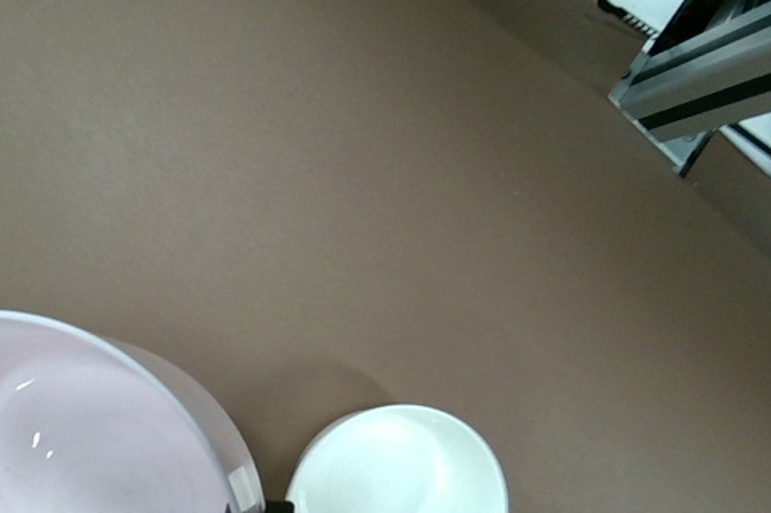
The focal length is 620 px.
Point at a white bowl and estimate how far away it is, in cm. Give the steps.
Position in the image: (398, 489)
Edges: (288, 499), (506, 510)
Span in the image = √((506 - 288)² + (510 - 499)²) = 218 px
Physical span ≈ 11.5 cm
Distance = focal length · physical span / span in the image = 620 · 11.5 / 218 = 32.7 cm
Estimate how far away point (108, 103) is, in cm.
32.7
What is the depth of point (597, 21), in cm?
37.0
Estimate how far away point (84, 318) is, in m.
0.328
